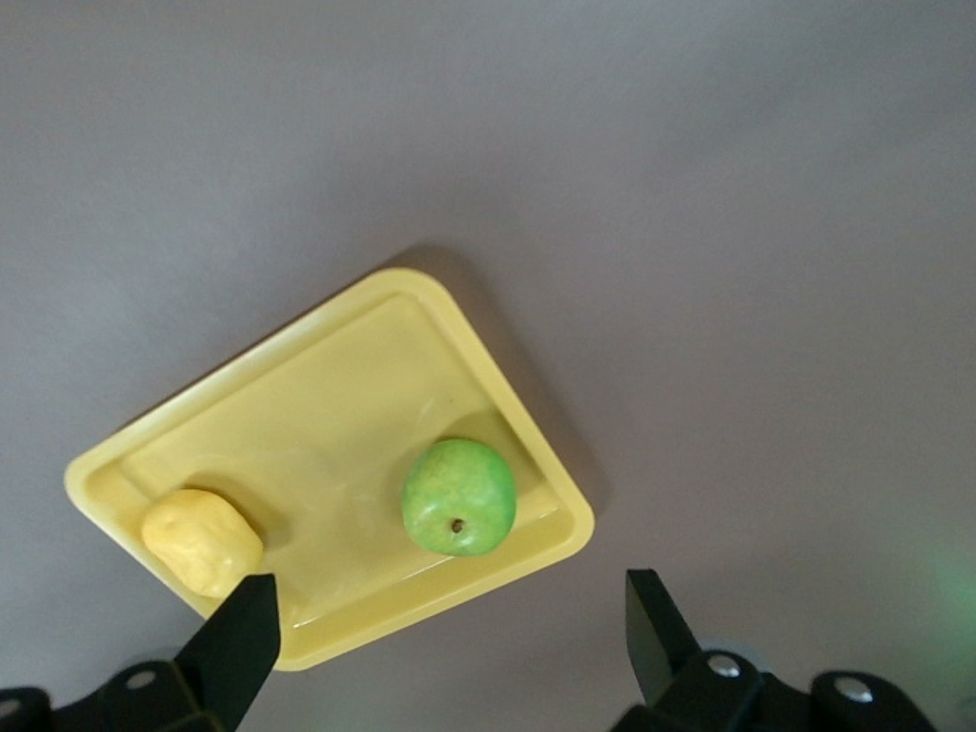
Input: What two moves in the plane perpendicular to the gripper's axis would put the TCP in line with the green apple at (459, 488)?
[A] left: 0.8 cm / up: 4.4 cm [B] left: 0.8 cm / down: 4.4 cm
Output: B
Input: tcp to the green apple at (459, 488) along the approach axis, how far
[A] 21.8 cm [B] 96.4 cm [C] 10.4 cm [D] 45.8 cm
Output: A
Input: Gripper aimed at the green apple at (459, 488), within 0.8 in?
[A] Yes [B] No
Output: B
